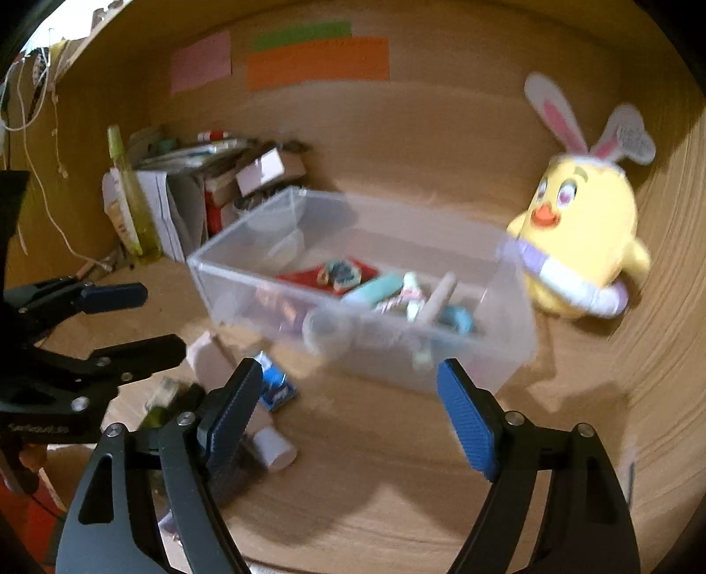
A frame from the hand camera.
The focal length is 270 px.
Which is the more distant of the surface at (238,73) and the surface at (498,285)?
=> The surface at (238,73) is farther.
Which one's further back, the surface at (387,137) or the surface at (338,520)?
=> That's the surface at (387,137).
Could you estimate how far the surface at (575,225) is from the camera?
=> Close to 6.9 in.
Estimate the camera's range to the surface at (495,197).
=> Close to 12.1 in.
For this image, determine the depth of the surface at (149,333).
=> Approximately 9.2 in.
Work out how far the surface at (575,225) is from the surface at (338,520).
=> Roughly 11.5 in in a straight line.
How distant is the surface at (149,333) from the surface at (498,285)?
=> Roughly 14.3 in.
